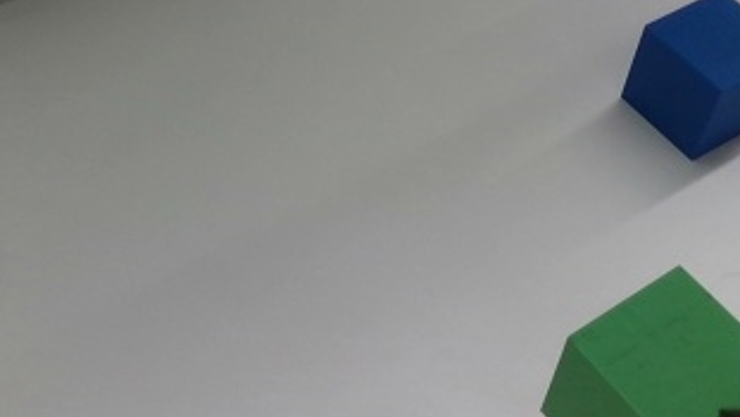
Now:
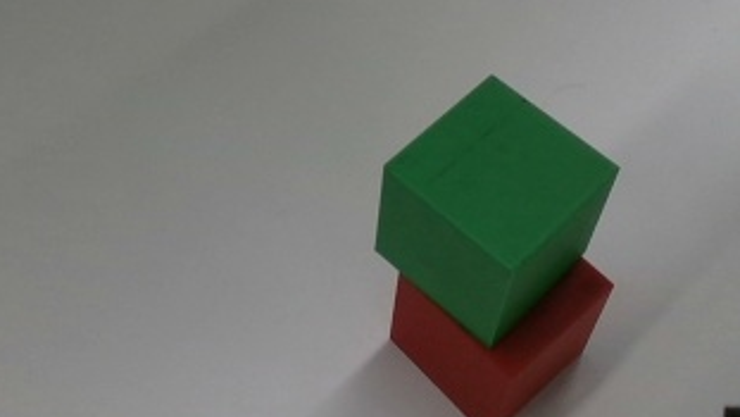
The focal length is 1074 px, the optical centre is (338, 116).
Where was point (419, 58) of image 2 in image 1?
[594, 221]
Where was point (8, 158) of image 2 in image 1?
[201, 255]
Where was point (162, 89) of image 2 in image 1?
[348, 212]
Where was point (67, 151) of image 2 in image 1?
[255, 257]
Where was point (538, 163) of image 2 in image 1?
[718, 362]
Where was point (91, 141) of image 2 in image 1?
[277, 251]
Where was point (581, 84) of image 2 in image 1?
out of view
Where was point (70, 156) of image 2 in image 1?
[256, 262]
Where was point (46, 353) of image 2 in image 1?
out of view
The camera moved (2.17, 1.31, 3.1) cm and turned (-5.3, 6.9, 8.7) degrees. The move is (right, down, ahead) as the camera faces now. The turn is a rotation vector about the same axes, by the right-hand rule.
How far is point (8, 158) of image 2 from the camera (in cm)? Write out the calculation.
In image 1: (201, 255)
Lens distortion: small
Corrected for the turn = (201, 255) rotated by (5.3, -6.9, -8.7) degrees = (85, 186)
Parallax in x = 85 - 8 = 77 px
Pixels from centre = 85 - 338 = -253 px
Depth = (focal length * move right - pixels from centre * move ahead) / parallax = (1074 * 2.17 - (-253) * 3.1) / 77 = (2330.58 - (-784.3)) / 77 = 3114.88 / 77 = 40.5 cm
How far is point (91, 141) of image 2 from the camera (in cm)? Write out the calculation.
In image 1: (277, 251)
Lens distortion: small
Corrected for the turn = (277, 251) rotated by (5.3, -6.9, -8.7) degrees = (161, 170)
Parallax in x = 161 - 91 = 70 px
Pixels from centre = 161 - 338 = -177 px
Depth = (focal length * move right - pixels from centre * move ahead) / parallax = (1074 * 2.17 - (-177) * 3.1) / 70 = (2330.58 - (-548.7)) / 70 = 2879.28 / 70 = 41.1 cm
